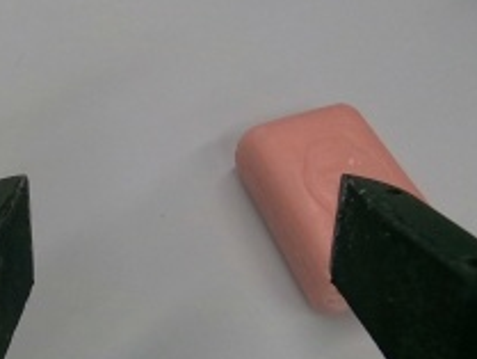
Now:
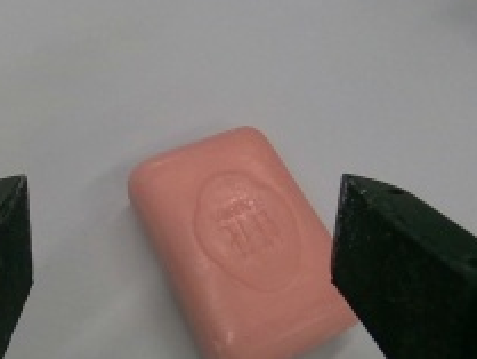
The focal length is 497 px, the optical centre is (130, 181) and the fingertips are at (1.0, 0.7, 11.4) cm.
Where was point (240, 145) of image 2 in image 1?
[339, 117]
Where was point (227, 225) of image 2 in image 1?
[332, 179]
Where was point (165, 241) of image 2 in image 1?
[276, 190]
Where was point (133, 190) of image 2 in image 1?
[242, 152]
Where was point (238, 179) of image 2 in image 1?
[339, 143]
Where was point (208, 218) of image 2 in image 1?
[316, 172]
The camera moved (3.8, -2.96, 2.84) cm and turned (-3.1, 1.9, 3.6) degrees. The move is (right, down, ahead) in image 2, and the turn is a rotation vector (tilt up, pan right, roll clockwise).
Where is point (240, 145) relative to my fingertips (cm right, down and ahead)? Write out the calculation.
Same point in image 1: (339, 117)
Lens distortion: small
Without the rotation = (339, 117) rotated by (3.1, -1.9, -3.6) degrees = (316, 78)
Shift in x = 316 - 240 = 76 px
Pixels from centre = 316 - 130 = 186 px
Depth = (focal length × move right - pixels from centre × move ahead) / shift = (497 × 3.8 - 186 × 2.84) / 76 = (1888.6 - 528.24) / 76 = 1360.36 / 76 = 17.9 cm
Right of the camera = (x - centre x) × depth / focal length = (240 - 130) × 17.9 / 497 = 4.0 cm
Down from the camera = (y - centre y) × depth / focal length = (145 - 181) × 17.9 / 497 = -1.3 cm
From the fingertips = (right, down, depth) - fingertips = (4.0, -1.3, 17.9) - (1.0, 0.7, 11.4) = (3.0, -2.0, 6.5) cm
If I closed now, would that point be between the fingertips? no
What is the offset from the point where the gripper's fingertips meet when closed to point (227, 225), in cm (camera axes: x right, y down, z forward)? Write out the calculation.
Same point in image 1: (332, 179)
Lens distortion: small
Without the rotation = (332, 179) rotated by (3.1, -1.9, -3.6) degrees = (312, 140)
Shift in x = 312 - 227 = 85 px
Pixels from centre = 312 - 130 = 182 px
Depth = (focal length × move right - pixels from centre × move ahead) / shift = (497 × 3.8 - 182 × 2.84) / 85 = (1888.6 - 516.88) / 85 = 1371.72 / 85 = 16.1 cm
Right of the camera = (x - centre x) × depth / focal length = (227 - 130) × 16.1 / 497 = 3.1 cm
Down from the camera = (y - centre y) × depth / focal length = (225 - 181) × 16.1 / 497 = 1.4 cm
From the fingertips = (right, down, depth) - fingertips = (3.1, 1.4, 16.1) - (1.0, 0.7, 11.4) = (2.1, 0.7, 4.7) cm
If I closed now, would that point be between the fingertips? no
